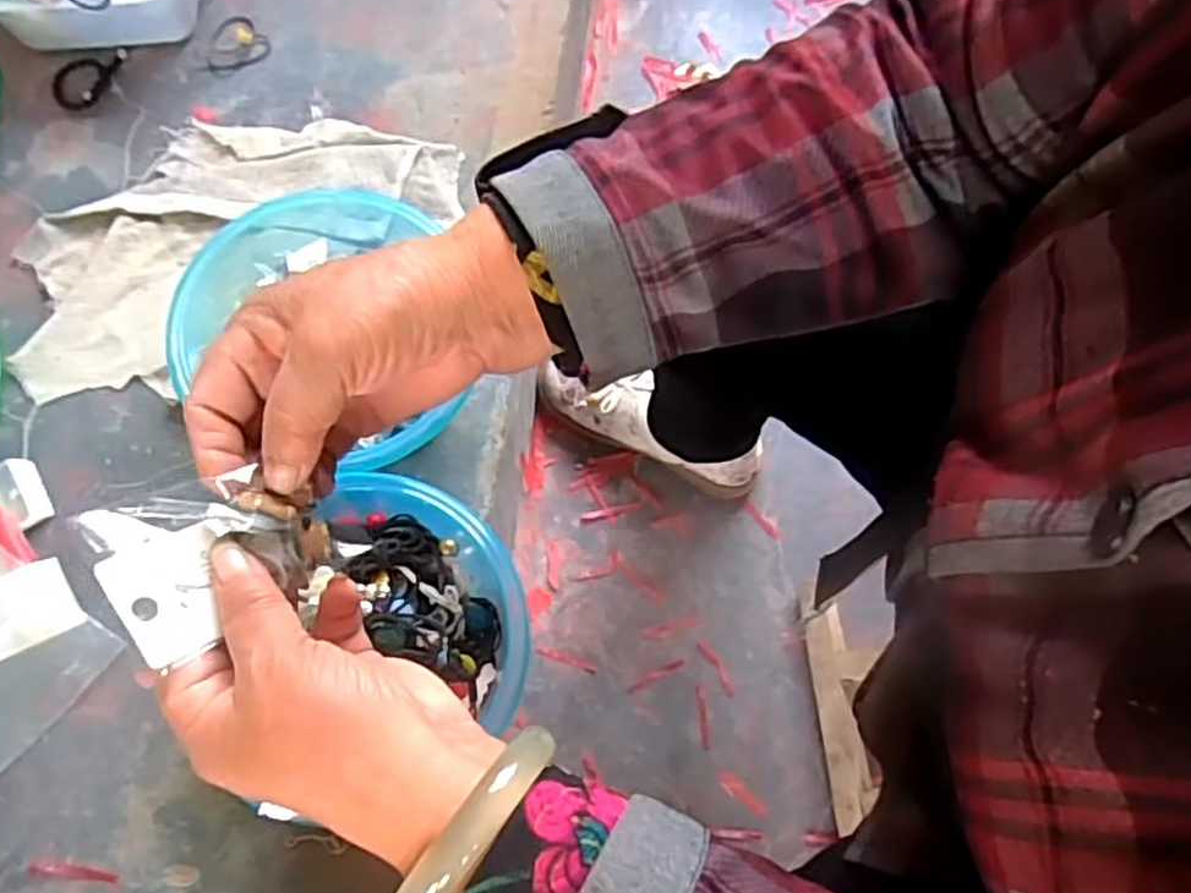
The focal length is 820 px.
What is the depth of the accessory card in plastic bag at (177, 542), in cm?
29.1
